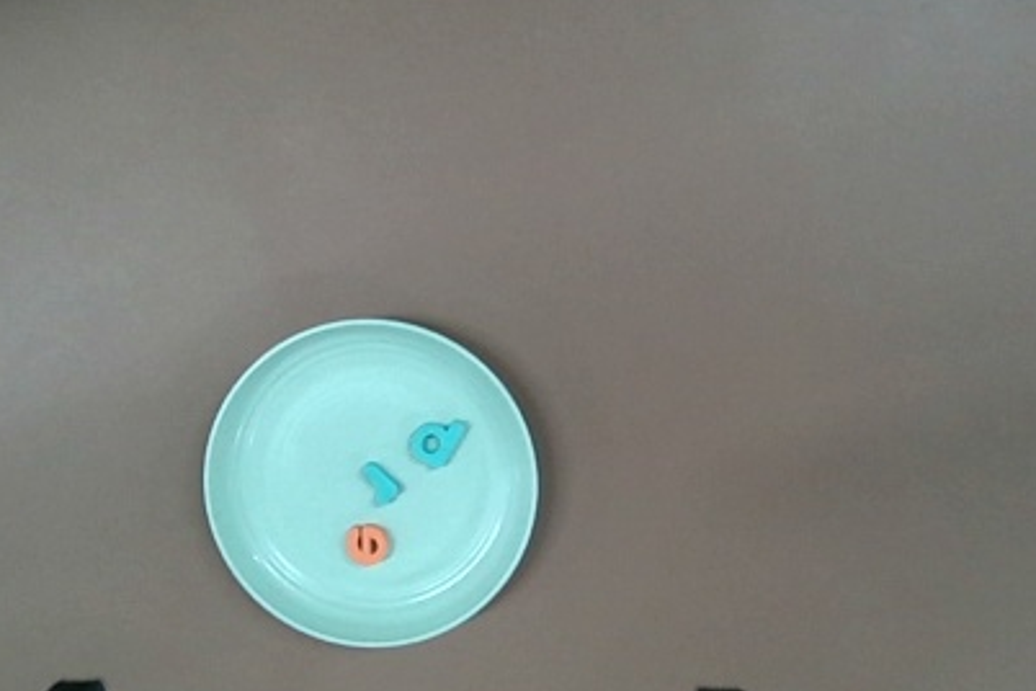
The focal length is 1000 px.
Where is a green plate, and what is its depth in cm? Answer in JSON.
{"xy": [292, 449], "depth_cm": 60.8}
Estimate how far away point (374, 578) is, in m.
0.61
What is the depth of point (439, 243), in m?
0.60
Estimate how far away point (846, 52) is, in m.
0.57
